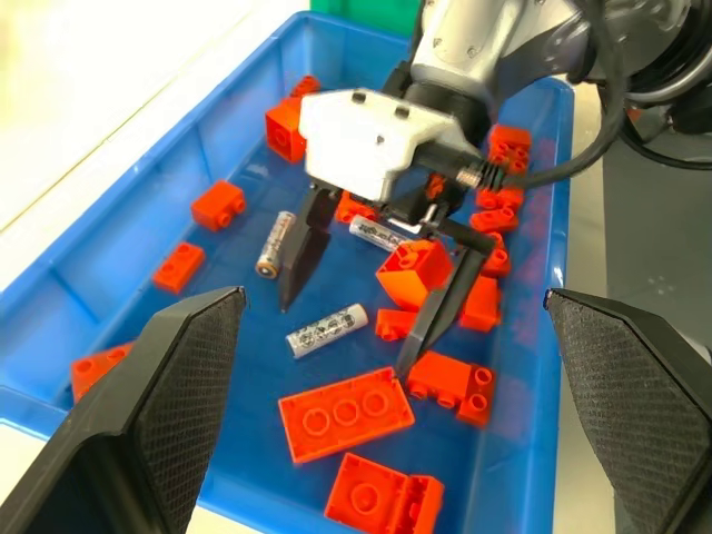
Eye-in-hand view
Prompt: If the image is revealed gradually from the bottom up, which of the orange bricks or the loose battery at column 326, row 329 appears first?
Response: the orange bricks

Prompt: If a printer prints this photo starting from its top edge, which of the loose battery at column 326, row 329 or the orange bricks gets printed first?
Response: the loose battery

